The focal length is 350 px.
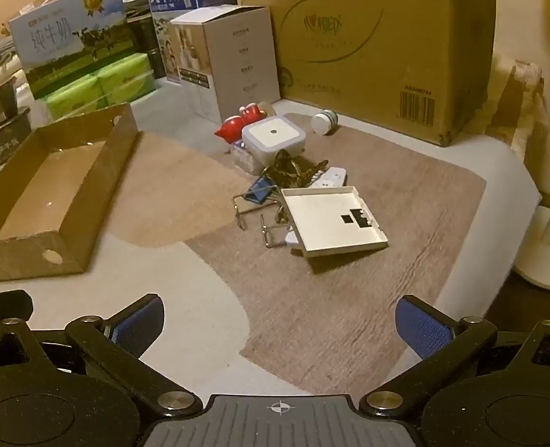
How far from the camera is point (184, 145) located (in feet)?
1.786

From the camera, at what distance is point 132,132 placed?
573 mm

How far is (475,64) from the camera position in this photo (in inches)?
17.37

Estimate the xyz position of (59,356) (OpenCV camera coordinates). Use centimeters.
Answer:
(-5.8, 3.6, 7.8)

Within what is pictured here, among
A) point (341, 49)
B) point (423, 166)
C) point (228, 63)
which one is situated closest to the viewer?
point (423, 166)

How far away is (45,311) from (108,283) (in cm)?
8.5

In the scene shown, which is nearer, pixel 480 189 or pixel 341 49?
pixel 480 189

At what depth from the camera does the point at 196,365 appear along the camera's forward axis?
27.6 centimetres

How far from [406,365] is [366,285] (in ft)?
0.285

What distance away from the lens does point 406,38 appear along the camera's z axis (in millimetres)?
393

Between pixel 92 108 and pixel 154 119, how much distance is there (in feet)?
0.561

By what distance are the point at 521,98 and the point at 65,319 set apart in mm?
812

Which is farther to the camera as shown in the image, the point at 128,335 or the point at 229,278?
the point at 229,278

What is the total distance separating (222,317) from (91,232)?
205 millimetres

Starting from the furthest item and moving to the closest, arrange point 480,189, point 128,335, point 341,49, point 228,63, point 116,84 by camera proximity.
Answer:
point 116,84 → point 228,63 → point 341,49 → point 480,189 → point 128,335

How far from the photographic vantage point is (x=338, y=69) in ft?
1.655

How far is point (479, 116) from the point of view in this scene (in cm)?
50.8

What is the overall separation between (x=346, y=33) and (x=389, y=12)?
81mm

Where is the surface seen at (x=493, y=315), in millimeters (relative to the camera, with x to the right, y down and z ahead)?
(544, 236, 750)

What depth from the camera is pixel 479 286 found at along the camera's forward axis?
0.316 m

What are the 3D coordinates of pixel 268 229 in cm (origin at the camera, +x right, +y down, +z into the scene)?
(-0.7, 0.7, 38.3)

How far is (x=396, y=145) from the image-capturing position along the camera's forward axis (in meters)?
0.471

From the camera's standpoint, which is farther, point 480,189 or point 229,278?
point 480,189
